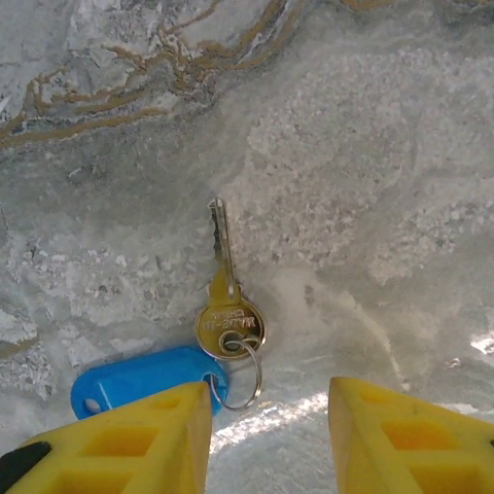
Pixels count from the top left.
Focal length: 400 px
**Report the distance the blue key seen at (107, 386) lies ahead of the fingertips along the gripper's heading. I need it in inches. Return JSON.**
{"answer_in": 0.6}

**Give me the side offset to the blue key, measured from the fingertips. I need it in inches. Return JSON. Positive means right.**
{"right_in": -1.8}

